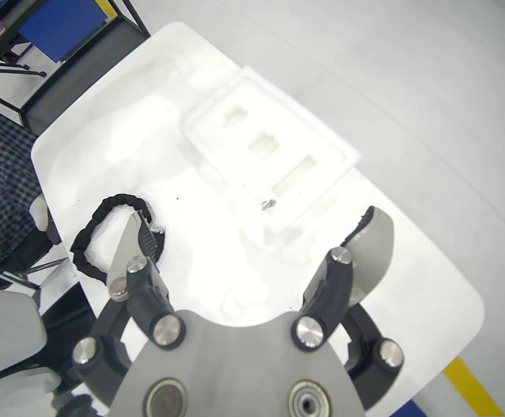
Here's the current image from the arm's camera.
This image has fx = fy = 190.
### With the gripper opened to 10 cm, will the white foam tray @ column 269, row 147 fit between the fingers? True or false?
false

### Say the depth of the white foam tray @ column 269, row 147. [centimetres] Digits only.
36.6

